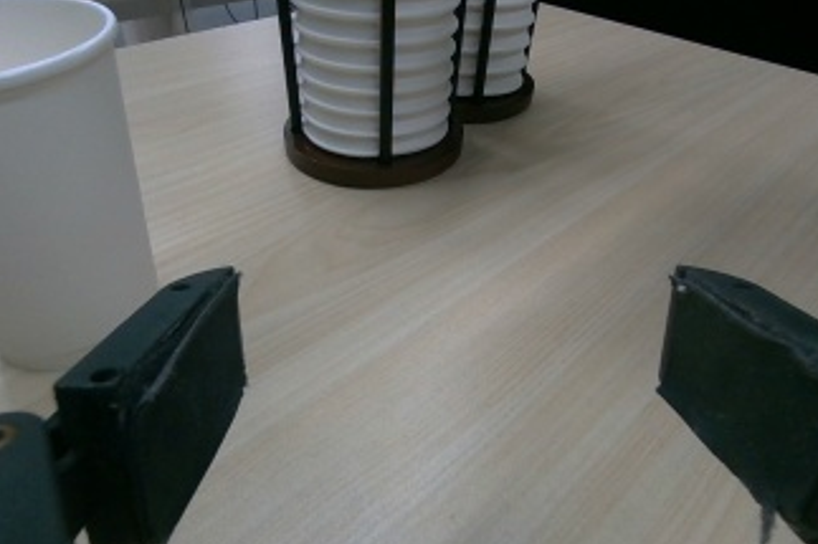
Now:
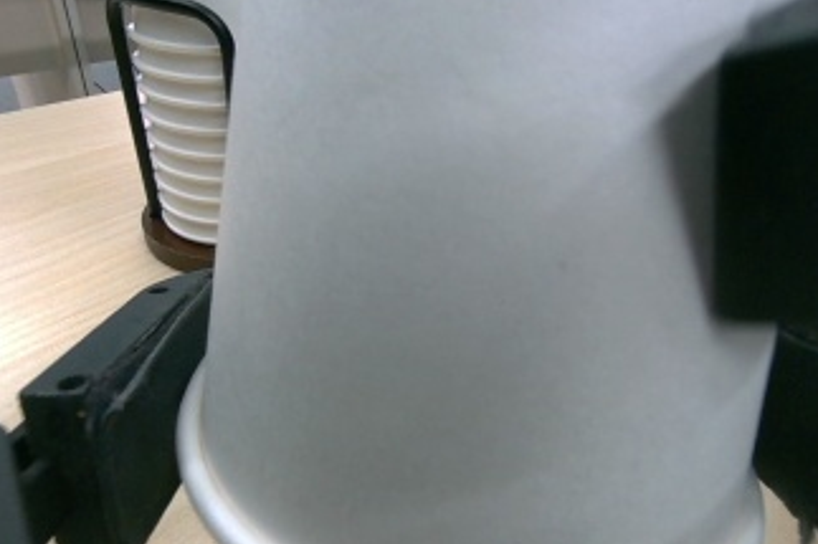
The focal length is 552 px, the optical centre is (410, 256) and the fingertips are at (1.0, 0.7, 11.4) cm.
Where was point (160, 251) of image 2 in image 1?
[303, 163]
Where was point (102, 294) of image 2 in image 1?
[254, 198]
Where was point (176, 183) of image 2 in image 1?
[323, 96]
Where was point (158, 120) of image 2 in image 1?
[309, 32]
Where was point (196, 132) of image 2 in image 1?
[348, 44]
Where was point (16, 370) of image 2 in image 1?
[191, 257]
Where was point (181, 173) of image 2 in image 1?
[330, 86]
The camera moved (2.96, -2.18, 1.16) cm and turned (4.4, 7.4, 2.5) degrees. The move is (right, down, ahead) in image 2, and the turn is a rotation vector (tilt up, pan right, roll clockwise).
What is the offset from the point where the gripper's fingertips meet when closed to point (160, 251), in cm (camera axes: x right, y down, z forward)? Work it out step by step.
Same point in image 1: (303, 163)
Lens distortion: small
Corrected for the turn = (303, 163) rotated by (-4.4, -7.4, -2.5) degrees = (225, 210)
Shift in x = 225 − 160 = 65 px
Pixels from centre = 225 − 410 = -185 px
Depth = (focal length × move right − pixels from centre × move ahead) / shift = (552 × 2.96 − (-185) × 1.16) / 65 = (1633.92 − (-214.6)) / 65 = 1848.52 / 65 = 28.4 cm
Right of the camera = (x − centre x) × depth / focal length = (160 − 410) × 28.4 / 552 = -12.9 cm
Down from the camera = (y − centre y) × depth / focal length = (251 − 256) × 28.4 / 552 = -0.3 cm
Offset = (right, down, depth) − fingertips = (-12.9, -0.3, 28.4) − (1.0, 0.7, 11.4) = (-13.9, -1.0, 17.0) cm
Between the fingers? no
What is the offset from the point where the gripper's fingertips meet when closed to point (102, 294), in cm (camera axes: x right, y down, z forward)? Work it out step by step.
Same point in image 1: (254, 198)
Lens distortion: small
Corrected for the turn = (254, 198) rotated by (-4.4, -7.4, -2.5) degrees = (173, 248)
Shift in x = 173 − 102 = 71 px
Pixels from centre = 173 − 410 = -237 px
Depth = (focal length × move right − pixels from centre × move ahead) / shift = (552 × 2.96 − (-237) × 1.16) / 71 = (1633.92 − (-274.92)) / 71 = 1908.84 / 71 = 26.9 cm
Right of the camera ≈ -15.2 cm
Down from the camera ≈ 1.9 cm
Offset = (right, down, depth) − fingertips = (-15.2, 1.9, 26.9) − (1.0, 0.7, 11.4) = (-16.2, 1.2, 15.5) cm
Between the fingers? no
